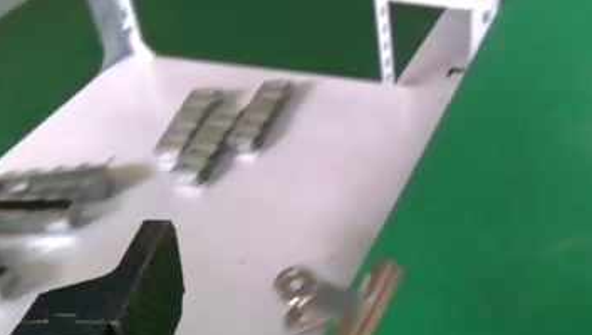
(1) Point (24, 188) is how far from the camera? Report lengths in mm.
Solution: 687
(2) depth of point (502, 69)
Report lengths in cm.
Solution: 57.1
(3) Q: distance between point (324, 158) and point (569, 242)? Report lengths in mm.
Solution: 302
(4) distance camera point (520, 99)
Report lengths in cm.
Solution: 53.8
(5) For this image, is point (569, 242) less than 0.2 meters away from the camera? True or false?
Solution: false
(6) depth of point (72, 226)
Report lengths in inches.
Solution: 26.0
